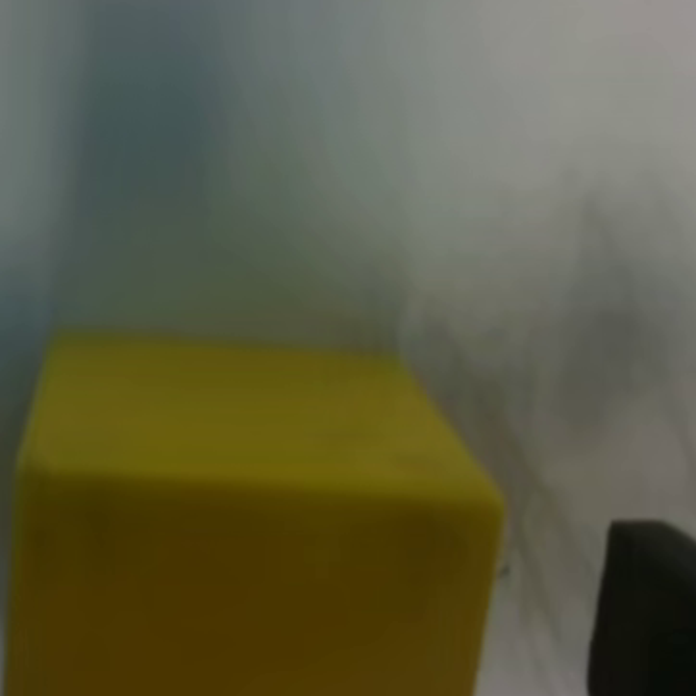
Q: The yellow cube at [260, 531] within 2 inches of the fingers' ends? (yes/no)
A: yes
